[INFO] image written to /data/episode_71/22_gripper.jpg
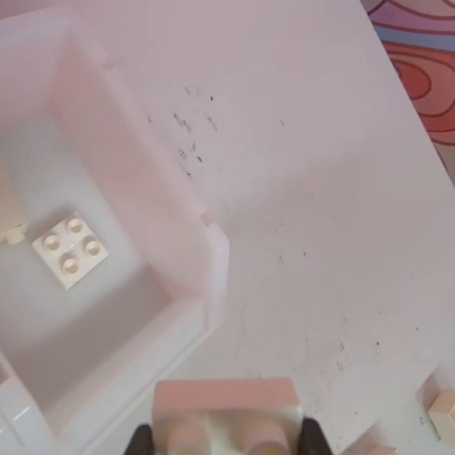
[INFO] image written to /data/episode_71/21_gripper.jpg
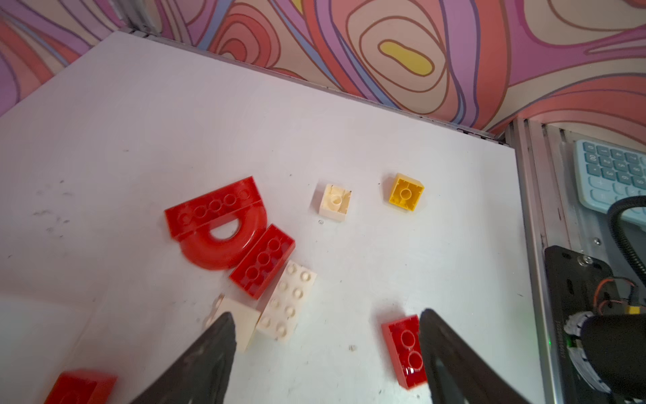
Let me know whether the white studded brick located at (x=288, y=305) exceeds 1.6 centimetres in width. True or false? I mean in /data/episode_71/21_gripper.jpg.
True

